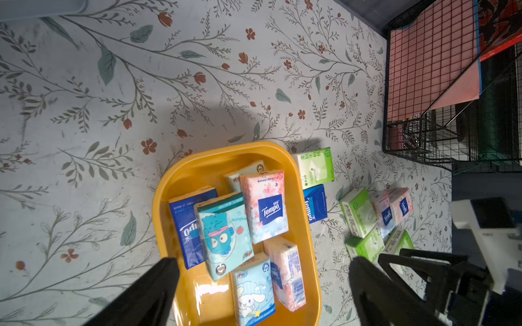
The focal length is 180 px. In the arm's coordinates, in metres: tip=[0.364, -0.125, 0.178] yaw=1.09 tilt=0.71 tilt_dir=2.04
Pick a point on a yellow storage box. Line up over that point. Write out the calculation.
Yellow storage box: at (169, 180)
Where the gripper would land: (216, 225)
Gap right in the picture ≈ -0.044 m
Gap up in the picture ≈ 0.043 m
Picture right, in the arm's axes = (cos(yaw), sin(yaw)) = (cos(1.09), sin(1.09)) = (0.462, 0.887)
Picture up, in the arm's axes = (-sin(yaw), cos(yaw)) = (-0.887, 0.462)
Move = gap right × picture right + gap up × picture up = -0.044 × (0.462, 0.887) + 0.043 × (-0.887, 0.462) = (-0.058, -0.019) m
New position = tip + move = (0.364, -0.125) + (-0.058, -0.019) = (0.306, -0.144) m
Distance to move = √((-0.058)² + (-0.019)²) = 0.061 m
Lined up to begin with (within 0.02 m)? 0.061 ≥ 0.02, so no
